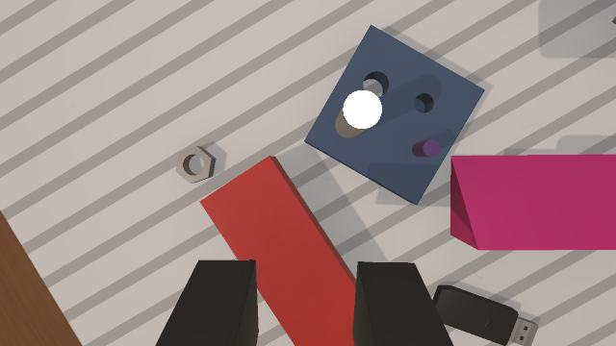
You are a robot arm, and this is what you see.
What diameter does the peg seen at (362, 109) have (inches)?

0.5 in

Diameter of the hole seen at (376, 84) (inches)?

0.5 in

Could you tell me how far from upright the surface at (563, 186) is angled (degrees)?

52 deg

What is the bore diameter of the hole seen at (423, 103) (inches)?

0.4 in

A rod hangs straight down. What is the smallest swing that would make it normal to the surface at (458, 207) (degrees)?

90 deg

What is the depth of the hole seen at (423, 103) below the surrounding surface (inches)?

0.5 in

